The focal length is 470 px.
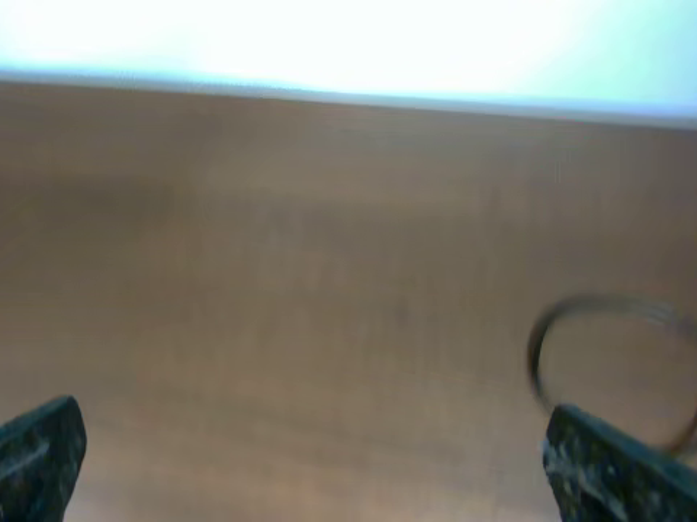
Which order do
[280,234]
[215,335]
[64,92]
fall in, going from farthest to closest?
[64,92] > [280,234] > [215,335]

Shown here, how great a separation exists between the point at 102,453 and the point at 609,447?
1.512ft

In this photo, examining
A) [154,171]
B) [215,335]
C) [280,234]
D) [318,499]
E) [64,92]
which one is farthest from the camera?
[64,92]

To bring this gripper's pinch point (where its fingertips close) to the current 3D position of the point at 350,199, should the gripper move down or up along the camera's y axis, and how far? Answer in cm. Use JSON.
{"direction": "up", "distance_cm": 10.1}

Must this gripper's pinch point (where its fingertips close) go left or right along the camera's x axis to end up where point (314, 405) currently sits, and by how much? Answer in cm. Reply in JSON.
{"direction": "left", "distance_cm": 2.6}

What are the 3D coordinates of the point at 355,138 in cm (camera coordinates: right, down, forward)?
(0.7, -14.0, 54.1)

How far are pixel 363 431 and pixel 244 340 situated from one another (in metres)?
0.14

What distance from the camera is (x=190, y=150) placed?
54.3cm

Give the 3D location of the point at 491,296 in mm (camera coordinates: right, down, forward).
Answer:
(138, 35, 469)

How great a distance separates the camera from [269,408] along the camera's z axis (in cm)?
43.4

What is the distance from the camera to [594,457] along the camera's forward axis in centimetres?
8.3

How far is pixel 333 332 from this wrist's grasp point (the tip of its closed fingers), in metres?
0.37

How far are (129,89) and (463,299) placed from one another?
0.48 meters

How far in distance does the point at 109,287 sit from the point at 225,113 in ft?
0.80

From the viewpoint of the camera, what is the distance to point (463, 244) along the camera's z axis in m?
0.49

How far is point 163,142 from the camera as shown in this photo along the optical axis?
547 millimetres

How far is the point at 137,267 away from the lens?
0.49 metres

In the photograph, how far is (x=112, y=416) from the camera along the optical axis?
0.43 meters

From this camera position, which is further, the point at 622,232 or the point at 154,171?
the point at 154,171

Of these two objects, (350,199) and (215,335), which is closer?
(215,335)

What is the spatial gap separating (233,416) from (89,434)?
138 mm

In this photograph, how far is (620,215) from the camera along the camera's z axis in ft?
1.63

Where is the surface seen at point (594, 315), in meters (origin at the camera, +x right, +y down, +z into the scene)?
(0.232, 0.051, 0.460)

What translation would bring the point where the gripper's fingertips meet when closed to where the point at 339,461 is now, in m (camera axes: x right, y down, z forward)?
(-0.002, 0.143, 0.322)

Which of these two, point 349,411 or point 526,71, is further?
point 526,71

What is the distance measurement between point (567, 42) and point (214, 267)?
42.0cm

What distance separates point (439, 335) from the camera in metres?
0.46
